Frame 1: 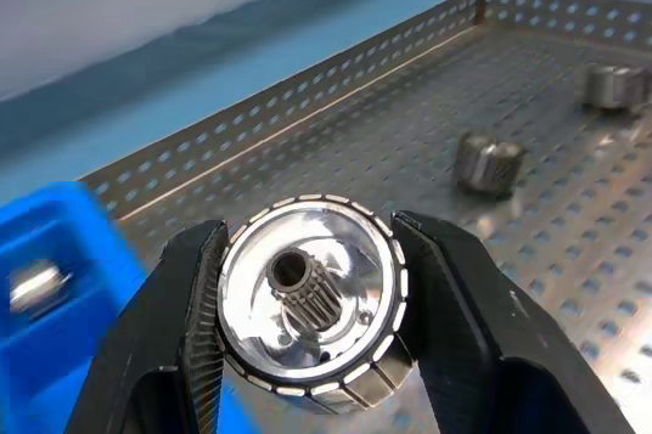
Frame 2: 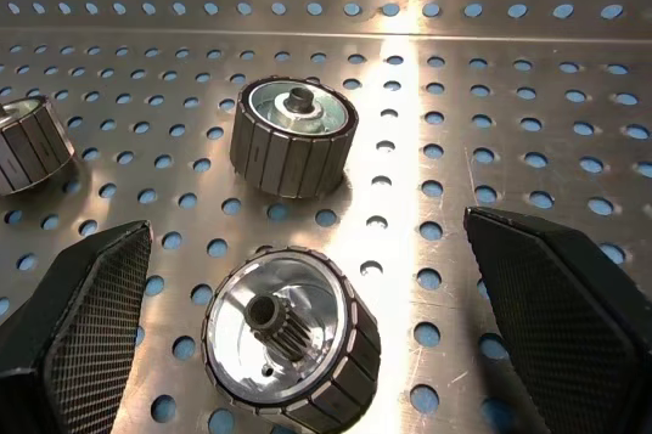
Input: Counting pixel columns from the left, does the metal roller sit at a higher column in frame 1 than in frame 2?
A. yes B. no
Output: A. yes
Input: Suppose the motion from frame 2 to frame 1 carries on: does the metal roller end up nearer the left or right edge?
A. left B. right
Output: B. right
